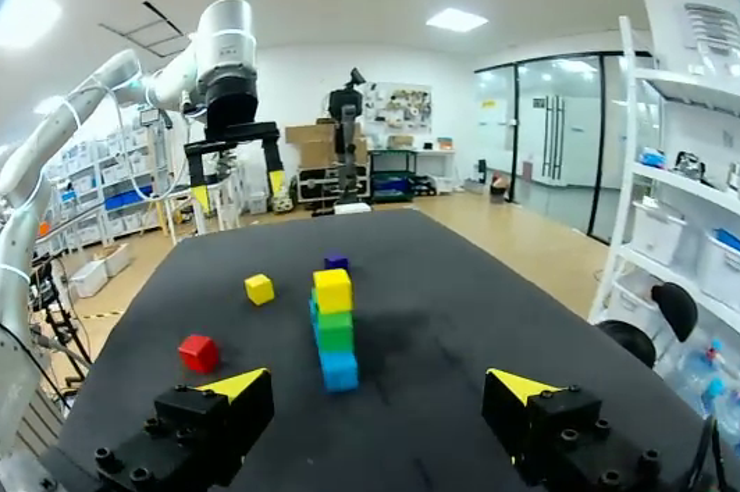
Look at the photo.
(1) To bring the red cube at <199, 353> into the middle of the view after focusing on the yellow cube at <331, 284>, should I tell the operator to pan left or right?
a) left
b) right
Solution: a
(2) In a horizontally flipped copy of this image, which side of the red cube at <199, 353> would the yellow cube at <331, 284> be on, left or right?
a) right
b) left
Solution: b
